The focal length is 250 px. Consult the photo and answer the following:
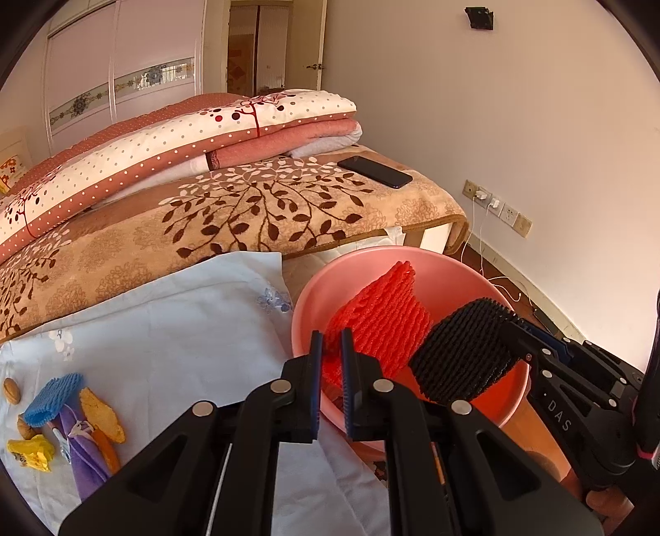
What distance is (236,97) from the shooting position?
3.478 ft

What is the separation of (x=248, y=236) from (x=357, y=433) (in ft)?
1.025

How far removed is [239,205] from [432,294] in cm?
30.9

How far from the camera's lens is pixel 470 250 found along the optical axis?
1.185 m

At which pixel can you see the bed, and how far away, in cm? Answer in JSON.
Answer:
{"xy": [231, 215], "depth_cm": 35.5}

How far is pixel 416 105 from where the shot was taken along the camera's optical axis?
1.238 metres

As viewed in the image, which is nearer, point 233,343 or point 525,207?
point 233,343

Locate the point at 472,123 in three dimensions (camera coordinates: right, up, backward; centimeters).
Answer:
(71.9, 75.8, -98.3)

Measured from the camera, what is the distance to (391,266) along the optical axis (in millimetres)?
287

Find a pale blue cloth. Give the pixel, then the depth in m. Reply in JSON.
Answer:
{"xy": [173, 330], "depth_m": 0.216}

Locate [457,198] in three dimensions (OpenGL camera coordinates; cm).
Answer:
(70.0, 40.3, -123.8)

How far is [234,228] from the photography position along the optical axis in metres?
0.337

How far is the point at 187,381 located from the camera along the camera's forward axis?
0.182 m

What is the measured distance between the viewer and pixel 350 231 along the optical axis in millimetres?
389

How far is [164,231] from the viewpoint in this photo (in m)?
0.322

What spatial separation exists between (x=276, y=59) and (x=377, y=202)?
3.378 m

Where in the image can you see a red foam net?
[383, 322]

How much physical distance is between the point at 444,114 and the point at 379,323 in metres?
1.448

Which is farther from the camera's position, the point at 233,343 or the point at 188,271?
the point at 188,271

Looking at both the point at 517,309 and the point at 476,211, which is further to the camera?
the point at 476,211
